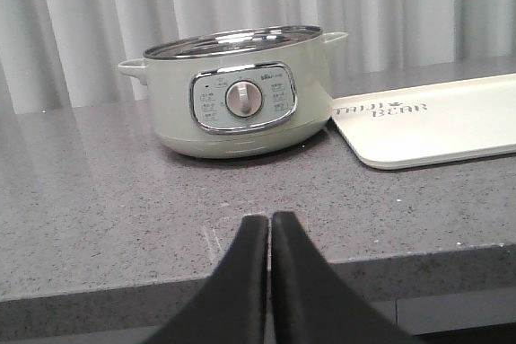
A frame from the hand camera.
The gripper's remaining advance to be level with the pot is 35.5 centimeters.
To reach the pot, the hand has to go left.
